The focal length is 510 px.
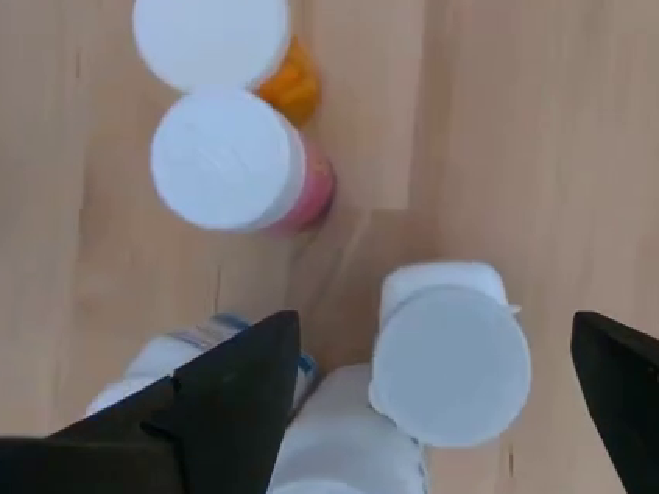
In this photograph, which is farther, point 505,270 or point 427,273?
point 505,270

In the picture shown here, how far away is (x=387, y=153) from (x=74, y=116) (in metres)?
0.136

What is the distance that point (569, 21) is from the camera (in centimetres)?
19.4

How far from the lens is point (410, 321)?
0.124 metres

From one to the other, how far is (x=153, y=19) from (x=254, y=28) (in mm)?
30

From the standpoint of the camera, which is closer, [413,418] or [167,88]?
[413,418]

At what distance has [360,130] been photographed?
0.210m

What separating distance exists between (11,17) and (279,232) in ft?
0.530

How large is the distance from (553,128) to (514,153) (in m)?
0.019

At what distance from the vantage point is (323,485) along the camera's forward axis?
0.117 metres

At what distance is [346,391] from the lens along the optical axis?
0.167 meters

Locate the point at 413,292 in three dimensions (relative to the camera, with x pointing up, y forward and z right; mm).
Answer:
(-12, 136, 23)

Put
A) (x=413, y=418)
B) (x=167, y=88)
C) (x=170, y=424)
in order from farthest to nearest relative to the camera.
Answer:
1. (x=167, y=88)
2. (x=413, y=418)
3. (x=170, y=424)

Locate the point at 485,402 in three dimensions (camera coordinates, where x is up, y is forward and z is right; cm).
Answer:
(-3.8, 12.0, 3.8)

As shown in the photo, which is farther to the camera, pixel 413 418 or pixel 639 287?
pixel 639 287

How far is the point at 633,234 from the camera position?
0.625 ft

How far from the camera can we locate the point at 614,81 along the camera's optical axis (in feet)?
0.627

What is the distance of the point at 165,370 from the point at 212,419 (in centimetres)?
8.7

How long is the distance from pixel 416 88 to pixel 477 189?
4.9 cm

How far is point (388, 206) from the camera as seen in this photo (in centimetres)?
20.8

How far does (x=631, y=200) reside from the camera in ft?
0.625

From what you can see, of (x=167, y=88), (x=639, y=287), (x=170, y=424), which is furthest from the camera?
(x=167, y=88)

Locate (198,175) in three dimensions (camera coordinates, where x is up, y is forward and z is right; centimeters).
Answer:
(1.9, 13.8, -3.4)
